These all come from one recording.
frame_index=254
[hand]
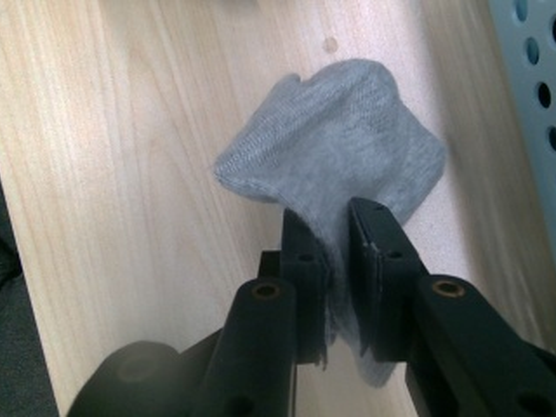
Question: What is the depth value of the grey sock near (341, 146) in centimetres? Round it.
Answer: 11 centimeters

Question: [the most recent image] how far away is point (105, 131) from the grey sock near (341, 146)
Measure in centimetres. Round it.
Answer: 11 centimeters

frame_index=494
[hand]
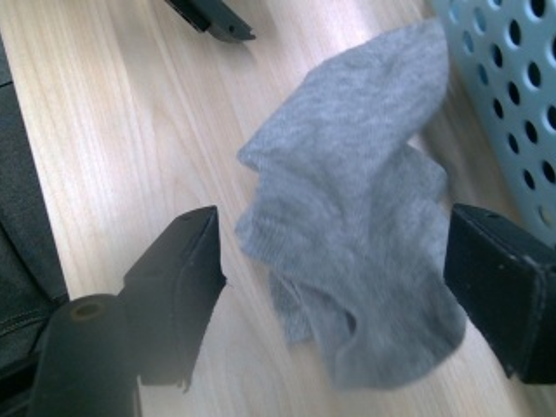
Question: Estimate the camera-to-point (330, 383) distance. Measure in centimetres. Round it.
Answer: 16 centimeters

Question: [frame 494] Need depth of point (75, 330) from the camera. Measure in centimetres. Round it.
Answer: 6 centimeters

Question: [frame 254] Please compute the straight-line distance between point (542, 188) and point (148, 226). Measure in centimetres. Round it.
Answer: 15 centimeters

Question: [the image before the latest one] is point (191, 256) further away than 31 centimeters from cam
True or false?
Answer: false

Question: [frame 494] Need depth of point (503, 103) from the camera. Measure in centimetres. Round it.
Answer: 14 centimeters

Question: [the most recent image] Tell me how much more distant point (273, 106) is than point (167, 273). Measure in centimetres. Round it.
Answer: 11 centimeters

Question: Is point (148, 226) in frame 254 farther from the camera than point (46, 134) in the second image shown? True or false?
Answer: false

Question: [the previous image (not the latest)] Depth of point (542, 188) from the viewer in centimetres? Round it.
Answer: 13 centimeters

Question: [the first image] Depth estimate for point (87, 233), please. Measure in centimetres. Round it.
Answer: 16 centimeters

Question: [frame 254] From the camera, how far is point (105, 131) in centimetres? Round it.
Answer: 16 centimeters

